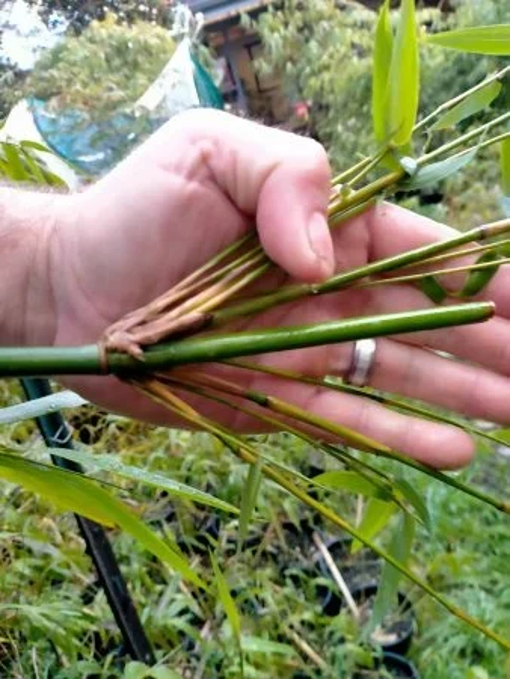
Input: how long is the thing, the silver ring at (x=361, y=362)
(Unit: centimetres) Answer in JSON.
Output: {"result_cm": 2.2}
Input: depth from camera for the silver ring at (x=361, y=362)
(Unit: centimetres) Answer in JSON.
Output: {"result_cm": 68.6}
